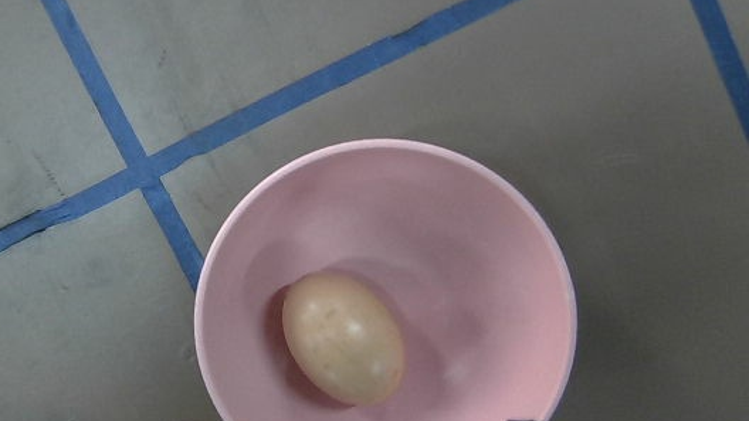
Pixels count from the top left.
The egg has a width of 1.6 in.
The range from the camera to the egg is 9.7 in.
